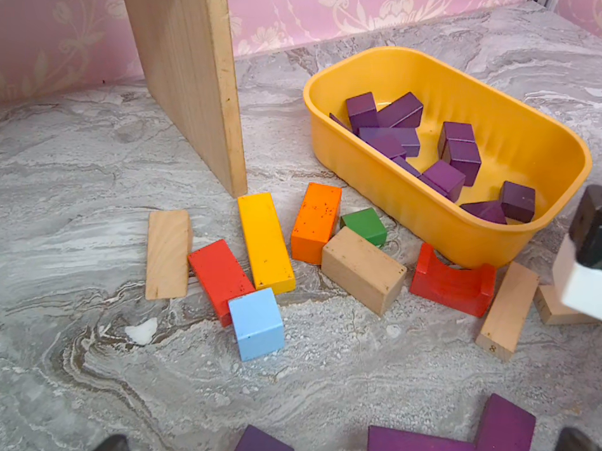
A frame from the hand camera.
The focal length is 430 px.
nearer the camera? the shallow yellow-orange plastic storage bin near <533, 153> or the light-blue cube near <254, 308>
light-blue cube
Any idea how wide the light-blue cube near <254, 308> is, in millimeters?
30
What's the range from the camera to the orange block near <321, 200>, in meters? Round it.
0.35
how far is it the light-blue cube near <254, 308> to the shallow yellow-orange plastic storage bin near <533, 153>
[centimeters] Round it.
30
